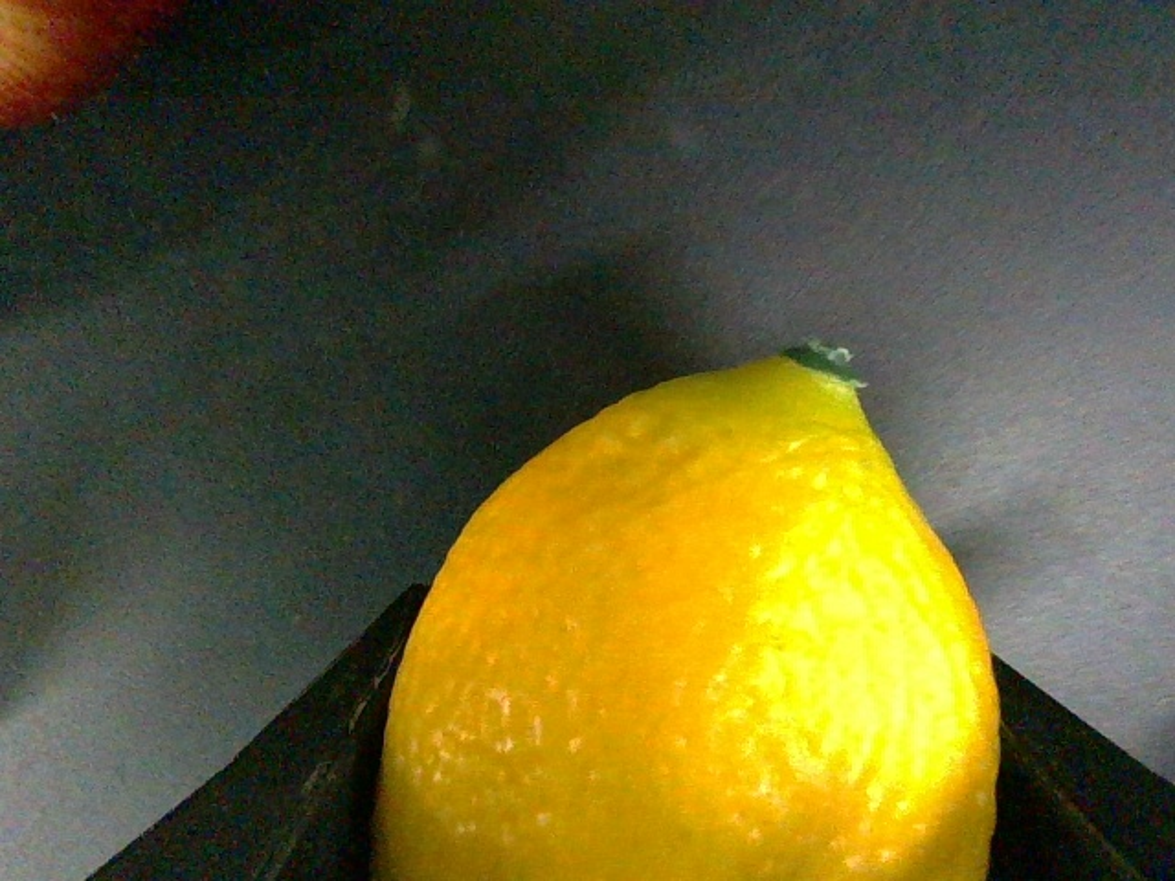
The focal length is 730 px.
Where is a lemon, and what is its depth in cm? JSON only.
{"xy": [689, 643], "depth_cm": 5.8}
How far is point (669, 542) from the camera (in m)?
0.061
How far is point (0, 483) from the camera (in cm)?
14.2
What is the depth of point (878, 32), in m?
0.119
